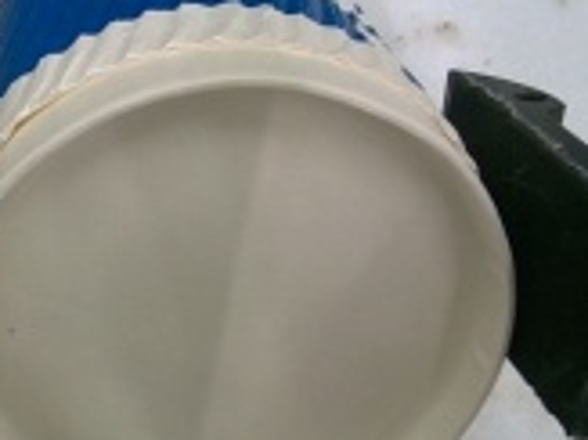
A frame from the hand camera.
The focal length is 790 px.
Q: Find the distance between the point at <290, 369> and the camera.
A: 8.3 cm
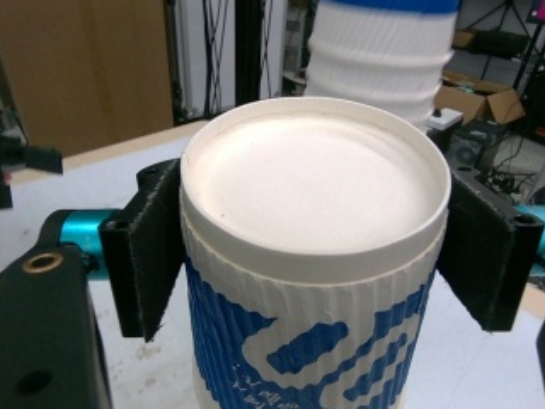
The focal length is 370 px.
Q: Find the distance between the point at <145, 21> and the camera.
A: 184.0 cm
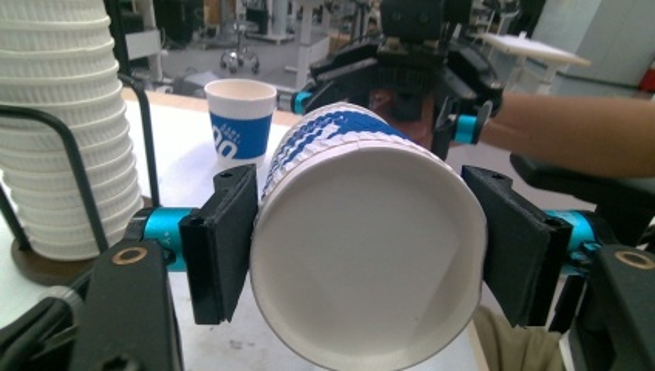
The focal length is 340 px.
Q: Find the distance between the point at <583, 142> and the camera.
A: 33.1 cm
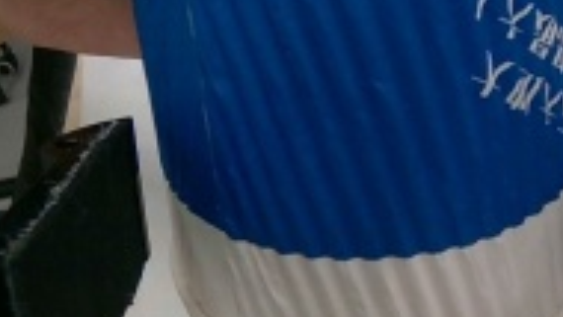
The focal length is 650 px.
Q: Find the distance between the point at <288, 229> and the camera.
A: 9.5 cm
